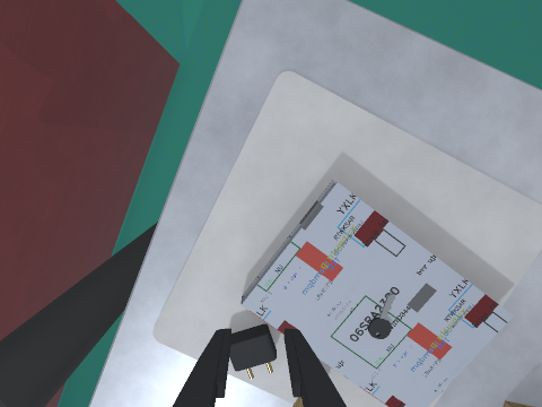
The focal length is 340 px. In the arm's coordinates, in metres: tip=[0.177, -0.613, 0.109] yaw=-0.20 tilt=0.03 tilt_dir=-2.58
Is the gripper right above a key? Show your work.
Key: pixel (382, 320)
Spot straight below the gripper: (259, 219)
Offset right in the image ≈ 0.106 m
Offset up in the image ≈ -0.084 m
Image right, in the arm's axes = (cos(yaw), sin(yaw)) = (cos(-0.20), sin(-0.20)) = (0.980, -0.199)
Image up, in the arm's axes = (-sin(yaw), cos(yaw)) = (0.199, 0.980)
Move = offset right * image right + offset up * image up = 0.106 * (0.980, -0.199) + (-0.084) * (0.199, 0.980) = (0.087, -0.103) m
Target = tip + move = (0.177, -0.613) + (0.087, -0.103) = (0.264, -0.716) m
Length of the move = sqrt(0.087^2 + (-0.103)^2) = 0.135 m
Lined up (within 0.02 m)? 0.135 >= 0.02, so no
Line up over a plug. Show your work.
Plug: pixel (252, 348)
Spot straight below the gripper: (259, 219)
Offset right in the image ≈ -0.006 m
Offset up in the image ≈ -0.112 m
Image right, in the arm's axes = (cos(yaw), sin(yaw)) = (cos(-0.20), sin(-0.20)) = (0.980, -0.199)
Image up, in the arm's axes = (-sin(yaw), cos(yaw)) = (0.199, 0.980)
Move = offset right * image right + offset up * image up = -0.006 * (0.980, -0.199) + (-0.112) * (0.199, 0.980) = (-0.028, -0.109) m
Target = tip + move = (0.177, -0.613) + (-0.028, -0.109) = (0.149, -0.722) m
Length of the move = sqrt((-0.028)^2 + (-0.109)^2) = 0.113 m
Already lined up (within 0.02 m)? 0.113 >= 0.02, so no
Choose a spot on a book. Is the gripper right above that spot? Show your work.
Book: pixel (353, 291)
Spot straight below the gripper: (259, 219)
Offset right in the image ≈ 0.081 m
Offset up in the image ≈ -0.059 m
Image right, in the arm's axes = (cos(yaw), sin(yaw)) = (cos(-0.20), sin(-0.20)) = (0.980, -0.199)
Image up, in the arm's axes = (-sin(yaw), cos(yaw)) = (0.199, 0.980)
Move = offset right * image right + offset up * image up = 0.081 * (0.980, -0.199) + (-0.059) * (0.199, 0.980) = (0.068, -0.074) m
Target = tip + move = (0.177, -0.613) + (0.068, -0.074) = (0.245, -0.687) m
Length of the move = sqrt(0.068^2 + (-0.074)^2) = 0.100 m
Lined up (within 0.02 m)? 0.100 >= 0.02, so no
